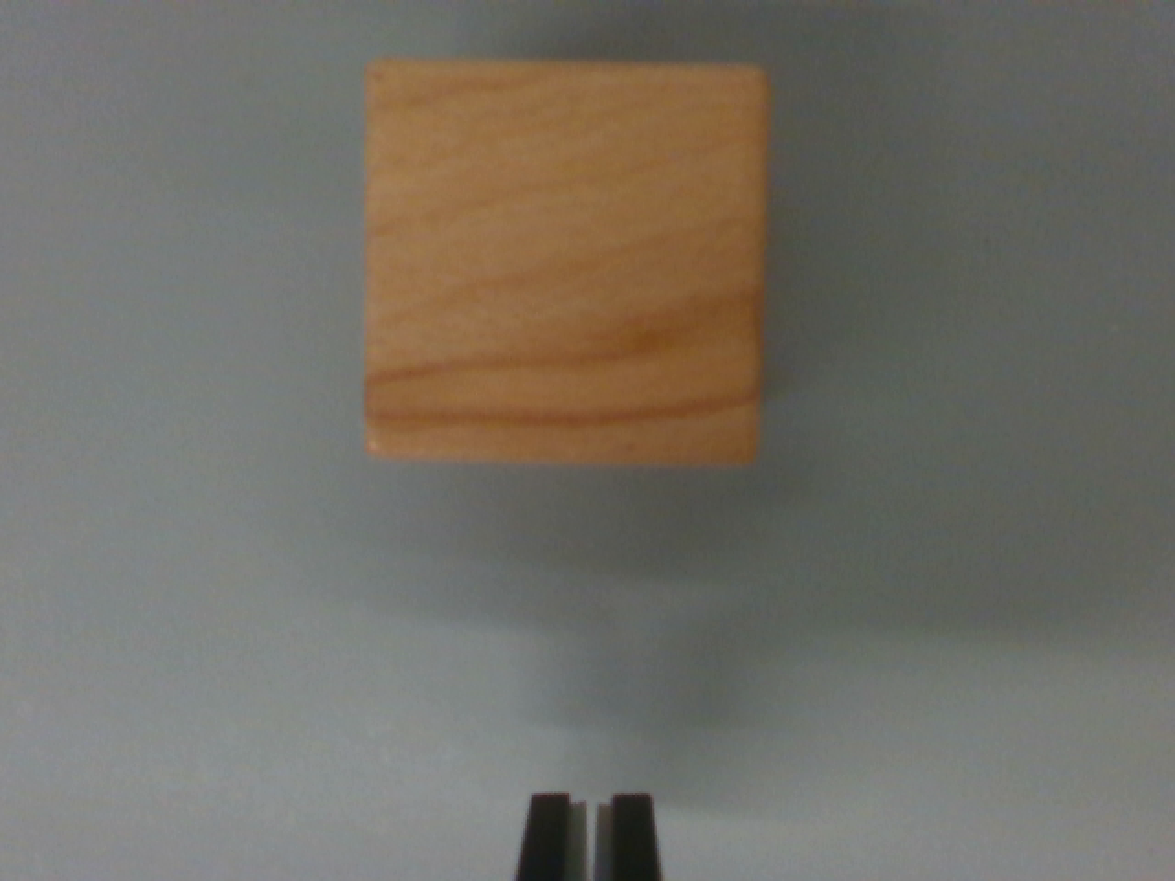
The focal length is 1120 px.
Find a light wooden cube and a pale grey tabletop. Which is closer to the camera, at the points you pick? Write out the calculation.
Light wooden cube: at (564, 261), depth ≈ 12.2 cm
Pale grey tabletop: at (184, 643), depth ≈ 16.9 cm
Depths: 12.2 < 16.9
Closer to the camera: light wooden cube
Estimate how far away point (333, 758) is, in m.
0.17
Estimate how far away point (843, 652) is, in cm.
17.0
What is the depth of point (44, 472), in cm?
16.7
